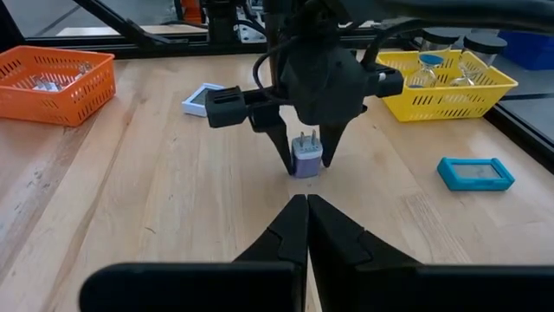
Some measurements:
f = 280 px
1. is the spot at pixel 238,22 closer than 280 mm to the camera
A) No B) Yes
A
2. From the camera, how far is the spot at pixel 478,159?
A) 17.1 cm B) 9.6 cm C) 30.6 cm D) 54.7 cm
C
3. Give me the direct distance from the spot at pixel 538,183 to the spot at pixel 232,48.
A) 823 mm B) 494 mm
B
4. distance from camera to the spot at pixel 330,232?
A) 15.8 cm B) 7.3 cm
B
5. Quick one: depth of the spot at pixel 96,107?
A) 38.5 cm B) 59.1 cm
A
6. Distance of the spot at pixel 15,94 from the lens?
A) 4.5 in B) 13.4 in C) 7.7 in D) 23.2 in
B
